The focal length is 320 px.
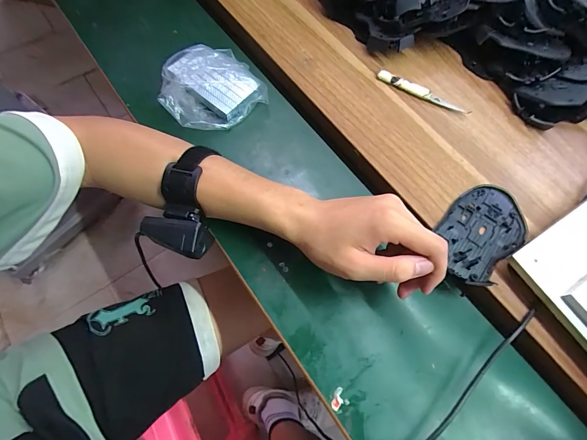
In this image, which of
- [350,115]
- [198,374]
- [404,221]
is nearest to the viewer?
[404,221]

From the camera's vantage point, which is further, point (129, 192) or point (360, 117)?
point (360, 117)

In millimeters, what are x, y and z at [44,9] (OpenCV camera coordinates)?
(-1110, -941, 1427)

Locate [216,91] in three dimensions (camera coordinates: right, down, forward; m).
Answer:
(-0.092, -0.154, 0.384)

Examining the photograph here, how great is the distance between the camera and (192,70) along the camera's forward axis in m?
0.38

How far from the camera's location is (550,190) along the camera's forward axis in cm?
35.3

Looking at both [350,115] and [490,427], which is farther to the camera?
[350,115]

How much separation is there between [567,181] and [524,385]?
0.23 m

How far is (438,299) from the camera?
0.33m

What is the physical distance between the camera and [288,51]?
0.40 metres

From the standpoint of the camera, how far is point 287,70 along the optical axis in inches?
15.41

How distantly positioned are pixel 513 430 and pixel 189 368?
379mm

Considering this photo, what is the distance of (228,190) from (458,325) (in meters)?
0.26

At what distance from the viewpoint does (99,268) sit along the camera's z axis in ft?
3.45

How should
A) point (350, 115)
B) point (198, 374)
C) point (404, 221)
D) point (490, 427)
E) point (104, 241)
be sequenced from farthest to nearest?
point (104, 241) → point (198, 374) → point (350, 115) → point (490, 427) → point (404, 221)

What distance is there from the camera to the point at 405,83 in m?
0.39

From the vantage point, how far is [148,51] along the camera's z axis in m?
0.43

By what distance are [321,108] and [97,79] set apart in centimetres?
126.3

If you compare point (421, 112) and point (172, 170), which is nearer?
point (172, 170)

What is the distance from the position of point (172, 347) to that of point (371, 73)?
1.473ft

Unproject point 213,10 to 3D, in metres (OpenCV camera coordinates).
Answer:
(-0.113, -0.295, 0.450)

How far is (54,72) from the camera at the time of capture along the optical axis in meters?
1.28

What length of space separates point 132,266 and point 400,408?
3.274ft
